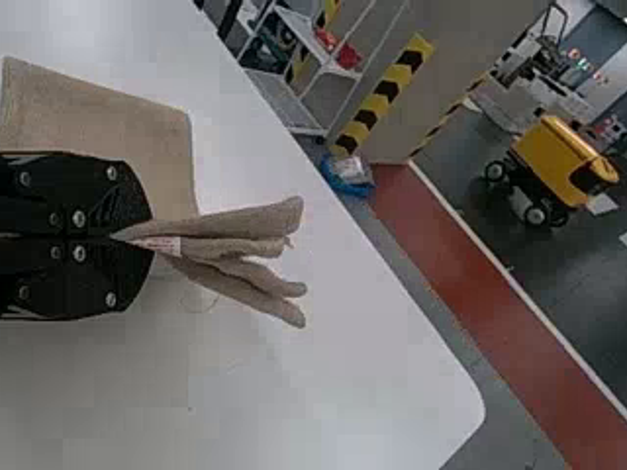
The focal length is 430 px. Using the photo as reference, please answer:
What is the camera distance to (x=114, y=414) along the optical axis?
26.9 centimetres

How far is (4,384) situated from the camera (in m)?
0.245

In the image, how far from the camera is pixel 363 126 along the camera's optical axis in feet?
8.018

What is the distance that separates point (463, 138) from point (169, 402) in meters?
4.748

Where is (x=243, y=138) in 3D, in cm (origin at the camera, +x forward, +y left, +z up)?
(57.5, 9.5, 13.2)

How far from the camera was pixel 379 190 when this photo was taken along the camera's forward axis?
8.607 ft

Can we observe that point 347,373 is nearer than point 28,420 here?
No

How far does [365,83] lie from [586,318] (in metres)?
2.323

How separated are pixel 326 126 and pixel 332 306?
87.77 inches

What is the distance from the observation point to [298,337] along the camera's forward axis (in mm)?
399

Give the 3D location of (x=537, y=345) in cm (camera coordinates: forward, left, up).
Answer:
(243.6, -125.9, -62.3)

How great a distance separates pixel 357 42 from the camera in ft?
7.721

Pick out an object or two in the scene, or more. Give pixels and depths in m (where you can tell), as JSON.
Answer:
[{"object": "towel", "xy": [110, 128]}, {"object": "yellow wheeled machine", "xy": [561, 167], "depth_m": 3.559}]

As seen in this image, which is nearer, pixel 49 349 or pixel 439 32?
pixel 49 349

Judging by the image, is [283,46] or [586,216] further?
[586,216]

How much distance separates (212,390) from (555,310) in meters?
3.104

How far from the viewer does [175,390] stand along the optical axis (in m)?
0.301

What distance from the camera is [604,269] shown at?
4.148 m
